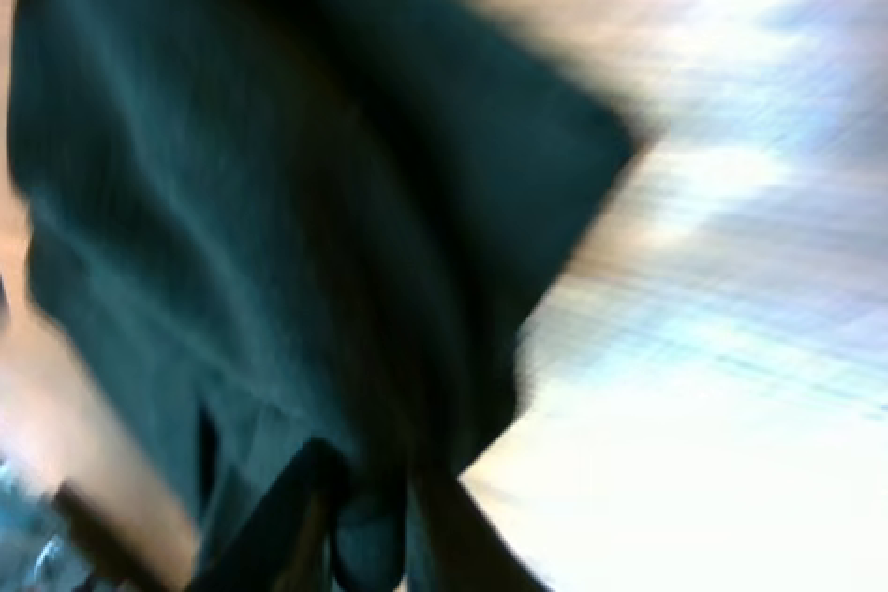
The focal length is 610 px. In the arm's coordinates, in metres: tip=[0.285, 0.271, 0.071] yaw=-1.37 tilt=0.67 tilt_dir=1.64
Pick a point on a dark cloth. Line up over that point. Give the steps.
Dark cloth: at (315, 171)
Spot straight below the gripper: (564, 305)
Error right in the picture ≈ -0.052 m
Error up in the picture ≈ 0.033 m
Picture right, in the arm's axes = (cos(yaw), sin(yaw)) = (cos(-1.37), sin(-1.37)) = (0.199, -0.980)
Picture up, in the arm's axes = (-sin(yaw), cos(yaw)) = (0.980, 0.199)
Move = error right × picture right + error up × picture up = -0.052 × (0.199, -0.980) + 0.033 × (0.980, 0.199) = (0.022, 0.058) m
New position = tip + move = (0.285, 0.271) + (0.022, 0.058) = (0.307, 0.329) m
Length of the move = √(0.022² + 0.058²) = 0.062 m
Lined up already (within 0.02 m)? 0.062 ≥ 0.02, so no
